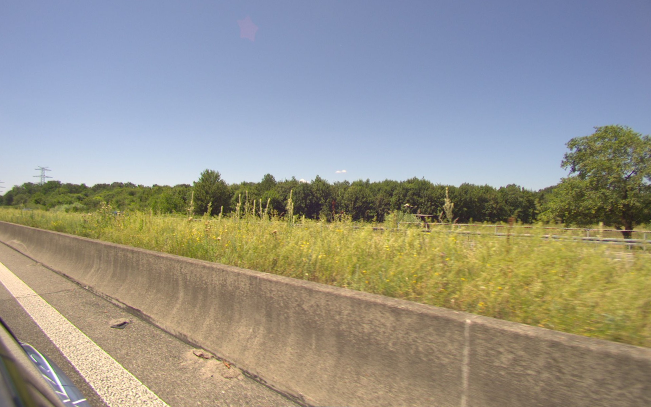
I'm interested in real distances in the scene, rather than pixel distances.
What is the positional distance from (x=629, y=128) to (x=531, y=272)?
4711 cm

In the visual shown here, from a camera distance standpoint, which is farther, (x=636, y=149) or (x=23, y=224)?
(x=636, y=149)

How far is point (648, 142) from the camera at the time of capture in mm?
35142

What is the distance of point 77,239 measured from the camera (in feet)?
24.1

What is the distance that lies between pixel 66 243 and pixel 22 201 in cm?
1787

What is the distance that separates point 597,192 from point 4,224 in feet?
150

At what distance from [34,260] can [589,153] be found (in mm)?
45973

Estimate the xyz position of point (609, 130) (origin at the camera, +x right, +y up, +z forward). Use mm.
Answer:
(31303, 7546, 36643)

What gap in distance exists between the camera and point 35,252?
31.3ft

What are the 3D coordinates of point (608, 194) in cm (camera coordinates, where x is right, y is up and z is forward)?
(2799, 70, 3291)

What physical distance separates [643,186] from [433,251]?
48567mm

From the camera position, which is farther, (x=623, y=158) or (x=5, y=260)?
(x=623, y=158)

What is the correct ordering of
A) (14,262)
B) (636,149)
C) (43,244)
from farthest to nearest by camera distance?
1. (636,149)
2. (43,244)
3. (14,262)

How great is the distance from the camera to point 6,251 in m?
10.8

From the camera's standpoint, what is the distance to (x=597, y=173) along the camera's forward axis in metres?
33.8

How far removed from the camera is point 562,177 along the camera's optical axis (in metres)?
39.8

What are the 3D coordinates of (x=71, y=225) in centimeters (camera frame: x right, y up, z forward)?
(-710, -64, 966)

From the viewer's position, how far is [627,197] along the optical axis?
34934 millimetres

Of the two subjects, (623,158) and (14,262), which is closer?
(14,262)

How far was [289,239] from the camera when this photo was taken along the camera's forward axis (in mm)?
6565

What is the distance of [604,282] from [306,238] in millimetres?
4502

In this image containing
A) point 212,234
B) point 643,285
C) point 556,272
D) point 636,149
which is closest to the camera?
point 643,285

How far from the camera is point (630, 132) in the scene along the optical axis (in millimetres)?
34327
